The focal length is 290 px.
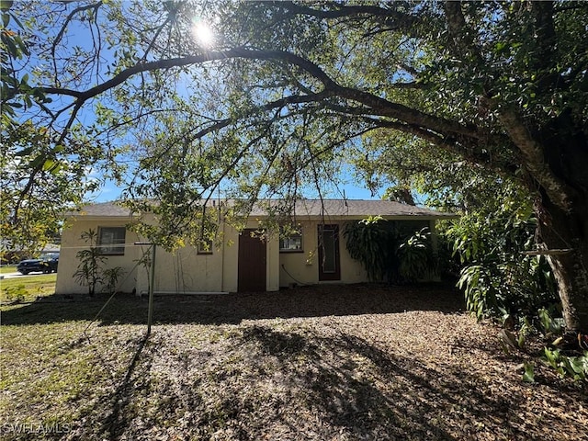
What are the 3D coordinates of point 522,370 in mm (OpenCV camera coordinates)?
(2836, 1866, 3652)

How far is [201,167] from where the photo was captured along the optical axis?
4023 millimetres

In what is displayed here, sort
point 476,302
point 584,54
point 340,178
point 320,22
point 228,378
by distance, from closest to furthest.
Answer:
point 584,54, point 228,378, point 320,22, point 476,302, point 340,178

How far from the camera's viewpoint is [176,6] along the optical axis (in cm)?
347

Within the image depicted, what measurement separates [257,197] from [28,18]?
144 inches

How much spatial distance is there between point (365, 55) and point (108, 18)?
4.56 metres

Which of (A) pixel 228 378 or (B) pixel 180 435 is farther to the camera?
(A) pixel 228 378

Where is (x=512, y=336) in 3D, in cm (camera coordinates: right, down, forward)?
(317, 169, 427)

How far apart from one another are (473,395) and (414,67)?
5.66 meters

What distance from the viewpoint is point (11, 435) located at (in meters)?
2.72

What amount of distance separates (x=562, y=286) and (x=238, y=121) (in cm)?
509

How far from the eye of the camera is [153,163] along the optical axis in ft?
13.4

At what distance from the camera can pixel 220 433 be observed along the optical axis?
9.04 ft

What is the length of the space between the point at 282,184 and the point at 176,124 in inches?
78.4

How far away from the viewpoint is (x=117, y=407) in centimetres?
317

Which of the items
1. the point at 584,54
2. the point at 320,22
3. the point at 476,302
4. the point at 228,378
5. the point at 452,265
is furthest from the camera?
the point at 452,265

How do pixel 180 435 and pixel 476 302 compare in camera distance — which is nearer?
pixel 180 435

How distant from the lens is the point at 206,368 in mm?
3926

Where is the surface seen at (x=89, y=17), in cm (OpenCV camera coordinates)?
(-257, -255, 370)

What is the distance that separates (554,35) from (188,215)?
483 cm

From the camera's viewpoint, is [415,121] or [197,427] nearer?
[197,427]

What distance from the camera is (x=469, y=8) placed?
3.44 meters

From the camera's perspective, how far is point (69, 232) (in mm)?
9836
